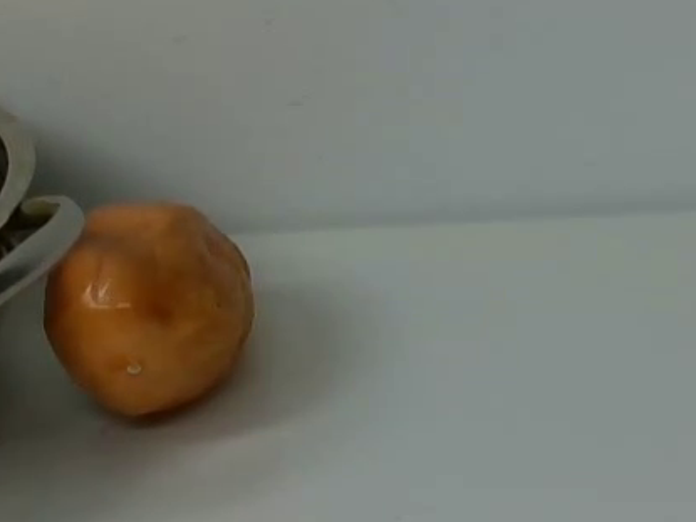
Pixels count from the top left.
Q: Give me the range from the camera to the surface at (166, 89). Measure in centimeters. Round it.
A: 57 centimeters
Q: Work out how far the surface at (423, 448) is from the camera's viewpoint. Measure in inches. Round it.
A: 17 inches
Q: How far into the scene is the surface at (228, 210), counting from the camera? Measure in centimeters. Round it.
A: 60 centimeters
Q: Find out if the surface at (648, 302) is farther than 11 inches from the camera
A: Yes
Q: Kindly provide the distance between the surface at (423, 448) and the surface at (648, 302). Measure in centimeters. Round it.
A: 10 centimeters
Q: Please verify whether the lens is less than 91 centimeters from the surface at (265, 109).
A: Yes
